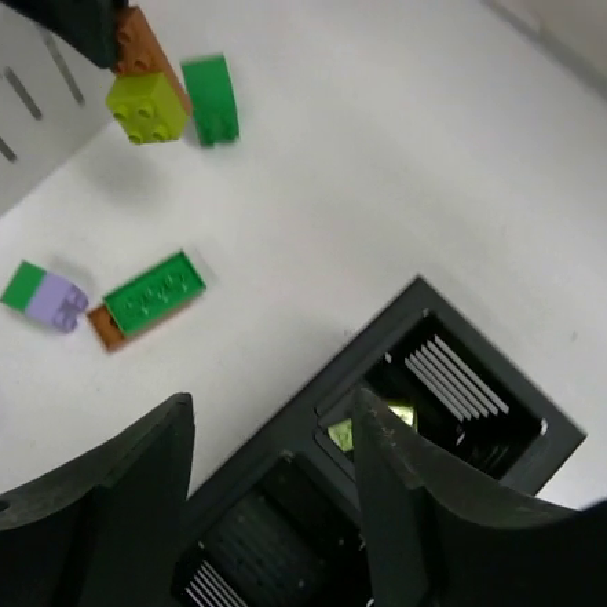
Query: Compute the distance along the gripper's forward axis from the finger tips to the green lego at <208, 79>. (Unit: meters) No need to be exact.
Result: Looking down the gripper's axis, the fingertips are behind the green lego at <208, 79> by 0.29 meters.
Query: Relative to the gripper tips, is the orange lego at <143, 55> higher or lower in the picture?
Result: The orange lego at <143, 55> is higher in the picture.
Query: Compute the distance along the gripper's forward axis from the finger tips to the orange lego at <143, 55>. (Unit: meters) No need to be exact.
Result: Looking down the gripper's axis, the fingertips are behind the orange lego at <143, 55> by 0.21 meters.
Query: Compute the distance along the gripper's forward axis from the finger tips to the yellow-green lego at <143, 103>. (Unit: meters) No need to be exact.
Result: Looking down the gripper's axis, the fingertips are behind the yellow-green lego at <143, 103> by 0.20 meters.
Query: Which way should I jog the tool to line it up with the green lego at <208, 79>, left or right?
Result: With the gripper as reference, the green lego at <208, 79> sits to the left.
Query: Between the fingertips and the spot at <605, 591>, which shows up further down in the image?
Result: In the image, the spot at <605, 591> appears further down.
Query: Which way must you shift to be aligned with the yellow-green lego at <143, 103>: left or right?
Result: Measured against the claw, the yellow-green lego at <143, 103> lies left.
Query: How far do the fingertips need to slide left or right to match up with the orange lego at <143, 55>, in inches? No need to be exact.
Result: The left-right offset of the orange lego at <143, 55> with respect to the end effector is 3 inches to the left.
